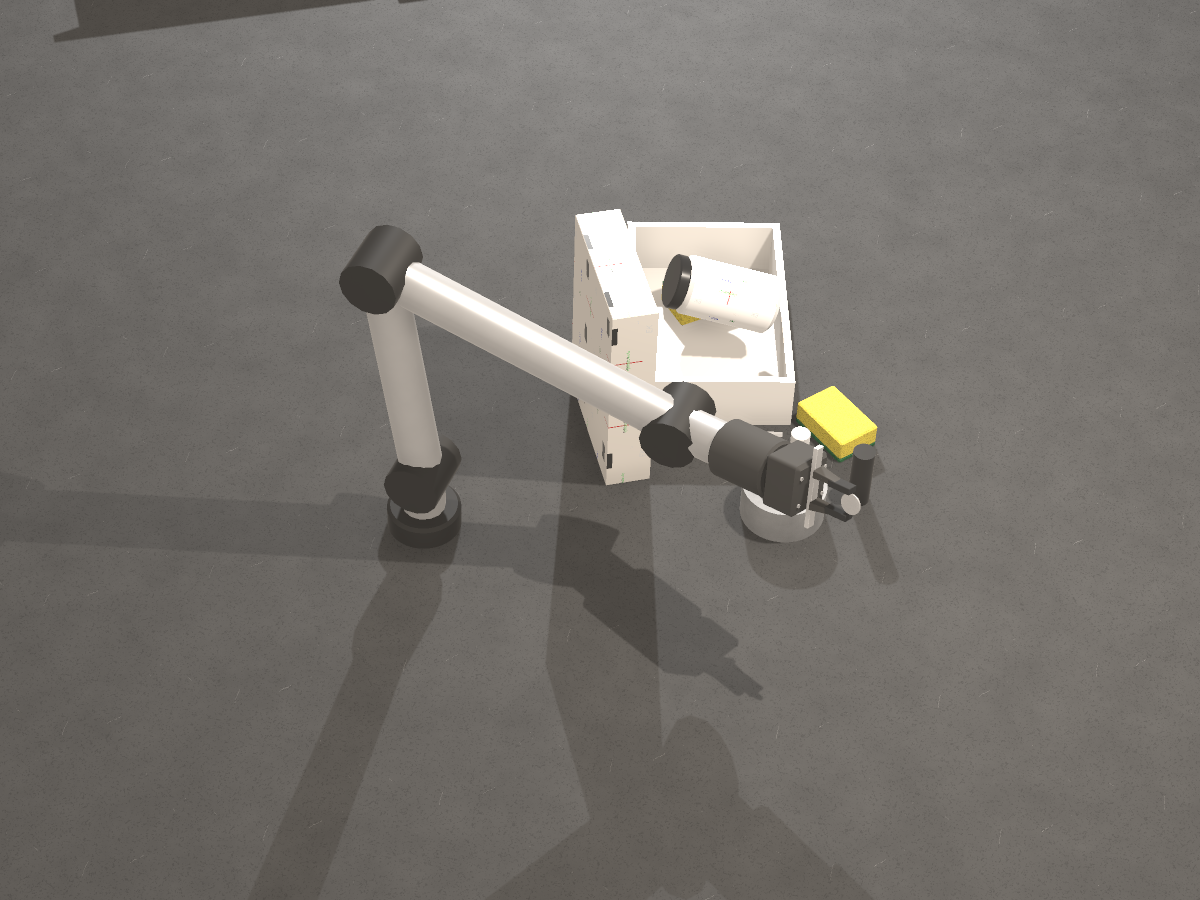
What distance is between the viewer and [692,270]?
3155 mm

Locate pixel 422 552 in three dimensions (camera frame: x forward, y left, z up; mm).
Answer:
(3016, 211, -122)

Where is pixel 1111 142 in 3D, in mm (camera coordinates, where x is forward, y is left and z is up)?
(3591, -725, 436)

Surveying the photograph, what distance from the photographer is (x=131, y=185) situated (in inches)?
136.67

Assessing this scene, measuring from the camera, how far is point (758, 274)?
3188mm

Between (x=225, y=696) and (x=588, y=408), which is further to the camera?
(x=588, y=408)

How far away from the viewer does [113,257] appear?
3368 millimetres

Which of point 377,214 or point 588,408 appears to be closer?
point 588,408

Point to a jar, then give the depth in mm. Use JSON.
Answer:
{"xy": [722, 293], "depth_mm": 3158}

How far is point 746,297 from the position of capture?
10.390 feet

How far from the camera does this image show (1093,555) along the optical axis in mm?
3040

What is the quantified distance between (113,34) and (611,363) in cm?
116.4

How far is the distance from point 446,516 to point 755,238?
24.53 inches

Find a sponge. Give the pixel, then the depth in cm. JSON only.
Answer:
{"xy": [835, 423], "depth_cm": 313.7}

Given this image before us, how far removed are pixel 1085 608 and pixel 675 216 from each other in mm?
836

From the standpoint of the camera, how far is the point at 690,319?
10.813ft

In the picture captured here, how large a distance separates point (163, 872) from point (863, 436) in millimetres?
1016

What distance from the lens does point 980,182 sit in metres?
3.522

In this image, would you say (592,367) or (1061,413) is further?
(1061,413)
